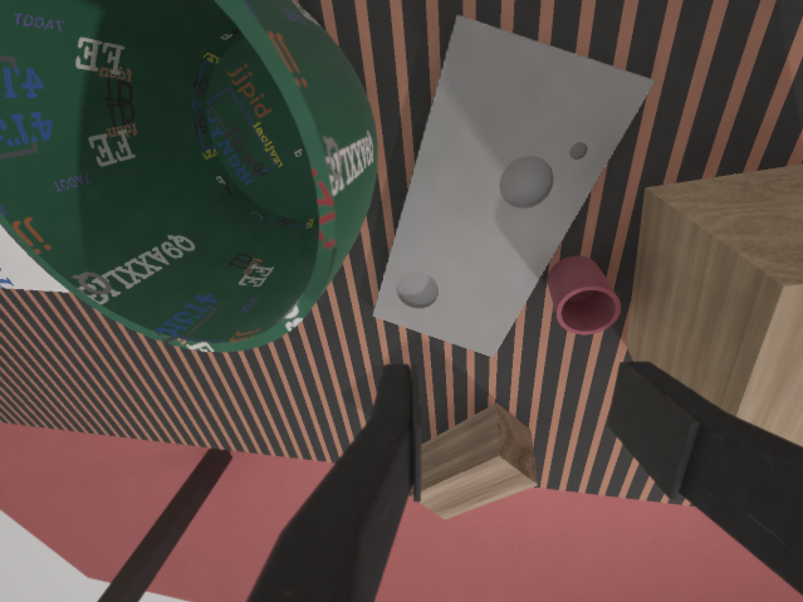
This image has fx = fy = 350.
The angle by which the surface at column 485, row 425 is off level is 90°.
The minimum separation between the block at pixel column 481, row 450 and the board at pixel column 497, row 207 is 0.053 meters.
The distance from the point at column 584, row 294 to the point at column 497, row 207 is 0.076 meters.
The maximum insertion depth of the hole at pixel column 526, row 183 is 0.007 meters.
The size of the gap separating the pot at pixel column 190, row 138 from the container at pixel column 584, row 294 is 0.108 meters.
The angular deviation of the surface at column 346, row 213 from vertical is 1°.
